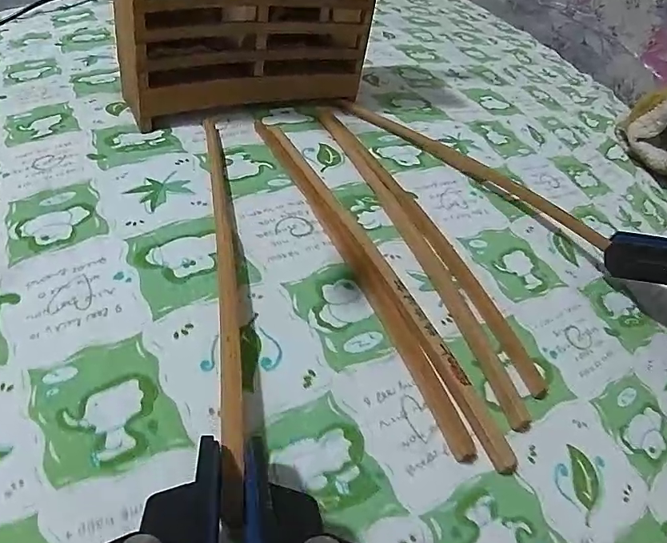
Prompt: Out of the surface at [343, 66] and the surface at [517, 239], which one is the farther away?
Response: I'd go with the surface at [343, 66].

Prompt: How far into the scene is the surface at [139, 427], counting from the camera? A rough figure will do.
Response: Its depth is about 5 in.

Prompt: farther from camera: the surface at [233, 466] or the surface at [212, 342]?
Response: The surface at [212, 342] is the more distant one.

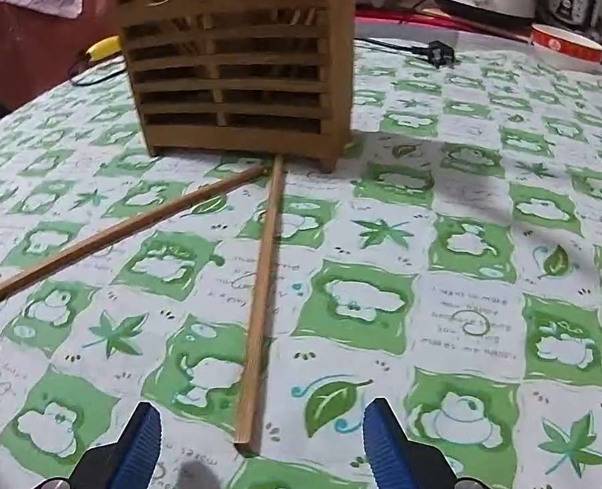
Prompt: Out of the surface at [431, 260] and the surface at [281, 394], which one is the farther away?
Response: I'd go with the surface at [431, 260].

Prompt: How far into the scene is the surface at [53, 137], counting from the camera? A rough figure will do.
Response: Its depth is about 14 in.

Prompt: farther from camera: the surface at [123, 457] or the surface at [258, 12]?
Response: The surface at [258, 12] is the more distant one.

